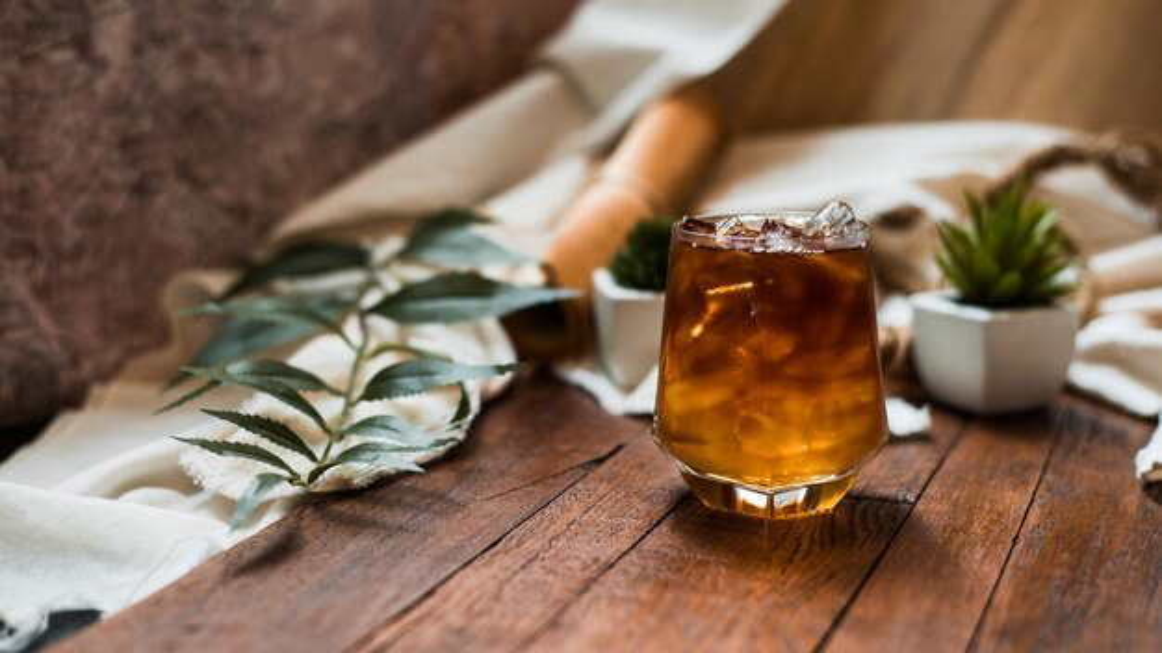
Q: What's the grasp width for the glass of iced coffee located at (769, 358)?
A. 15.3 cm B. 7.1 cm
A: B. 7.1 cm
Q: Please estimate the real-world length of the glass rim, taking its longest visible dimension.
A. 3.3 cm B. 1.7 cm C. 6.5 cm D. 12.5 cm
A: C. 6.5 cm
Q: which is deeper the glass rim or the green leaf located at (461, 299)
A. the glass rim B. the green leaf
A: B. the green leaf
